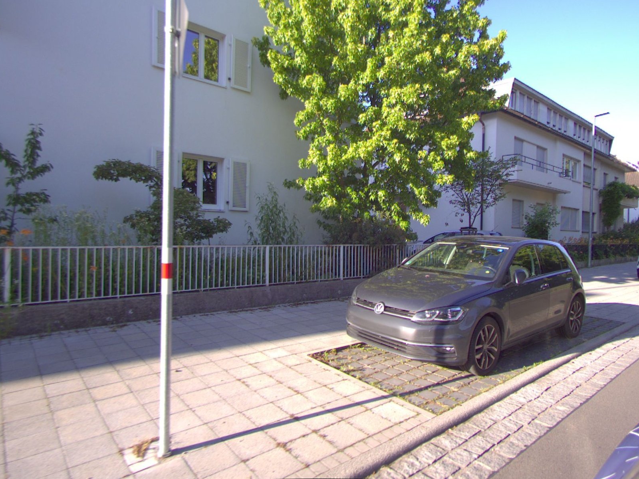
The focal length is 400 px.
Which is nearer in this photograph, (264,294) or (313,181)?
(264,294)

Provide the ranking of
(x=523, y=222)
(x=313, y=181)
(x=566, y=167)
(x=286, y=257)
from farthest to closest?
1. (x=566, y=167)
2. (x=523, y=222)
3. (x=313, y=181)
4. (x=286, y=257)

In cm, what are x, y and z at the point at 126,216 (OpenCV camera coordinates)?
(-367, -43, 758)

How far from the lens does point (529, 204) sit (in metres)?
20.9

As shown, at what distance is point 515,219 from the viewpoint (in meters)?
20.2

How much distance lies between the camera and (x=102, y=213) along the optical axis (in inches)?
316

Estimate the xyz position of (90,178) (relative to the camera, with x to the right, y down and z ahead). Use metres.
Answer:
(-4.50, -1.16, 7.84)

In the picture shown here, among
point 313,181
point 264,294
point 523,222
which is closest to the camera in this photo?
point 264,294

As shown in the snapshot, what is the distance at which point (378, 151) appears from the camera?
958 centimetres

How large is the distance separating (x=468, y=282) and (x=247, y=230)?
22.0 ft

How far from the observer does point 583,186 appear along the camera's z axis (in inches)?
1010

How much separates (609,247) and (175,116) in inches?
997

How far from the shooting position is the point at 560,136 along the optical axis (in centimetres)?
2293

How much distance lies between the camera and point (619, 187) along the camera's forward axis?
91.2 feet

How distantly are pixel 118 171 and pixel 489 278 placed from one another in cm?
658

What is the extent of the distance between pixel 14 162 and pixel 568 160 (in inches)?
1074

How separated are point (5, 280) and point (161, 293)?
1.92 metres

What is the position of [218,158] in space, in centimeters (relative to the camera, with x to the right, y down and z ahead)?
(-248, -192, 979)

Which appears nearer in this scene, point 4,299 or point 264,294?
point 4,299

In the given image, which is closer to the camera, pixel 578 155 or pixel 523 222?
pixel 523 222

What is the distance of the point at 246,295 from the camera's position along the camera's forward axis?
7.07 metres

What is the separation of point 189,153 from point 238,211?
68.5 inches

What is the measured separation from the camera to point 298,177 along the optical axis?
991cm
